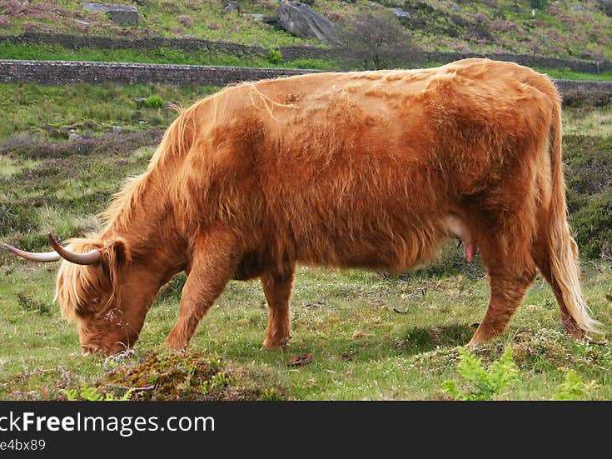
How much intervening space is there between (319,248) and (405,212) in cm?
82

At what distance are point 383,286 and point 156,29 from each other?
4439 cm

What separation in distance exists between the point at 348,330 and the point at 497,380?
4.00 m

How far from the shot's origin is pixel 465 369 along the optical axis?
4.52 metres

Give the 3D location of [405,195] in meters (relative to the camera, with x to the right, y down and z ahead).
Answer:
(0.82, -0.28, 6.42)

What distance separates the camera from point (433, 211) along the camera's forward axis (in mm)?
6513

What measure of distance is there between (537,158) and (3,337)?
6032mm

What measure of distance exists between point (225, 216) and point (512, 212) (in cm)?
244

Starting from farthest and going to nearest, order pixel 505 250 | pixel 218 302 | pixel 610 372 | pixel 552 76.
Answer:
pixel 552 76 > pixel 218 302 > pixel 505 250 > pixel 610 372

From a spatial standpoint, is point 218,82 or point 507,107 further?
point 218,82

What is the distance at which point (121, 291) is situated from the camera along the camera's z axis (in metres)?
6.96

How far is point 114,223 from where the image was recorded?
284 inches

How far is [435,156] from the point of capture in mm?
6365

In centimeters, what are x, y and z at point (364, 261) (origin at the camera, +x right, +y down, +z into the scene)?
(52, 28, 683)

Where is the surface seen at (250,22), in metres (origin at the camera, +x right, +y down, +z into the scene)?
(-4.22, -15.70, 58.50)

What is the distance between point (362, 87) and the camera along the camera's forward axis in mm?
6674

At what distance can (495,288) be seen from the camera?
6.75 meters

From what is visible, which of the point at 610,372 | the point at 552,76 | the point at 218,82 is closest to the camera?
the point at 610,372

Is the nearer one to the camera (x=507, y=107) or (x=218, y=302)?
(x=507, y=107)

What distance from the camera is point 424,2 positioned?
7254 centimetres

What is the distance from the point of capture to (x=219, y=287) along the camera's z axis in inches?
264

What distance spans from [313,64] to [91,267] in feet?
150
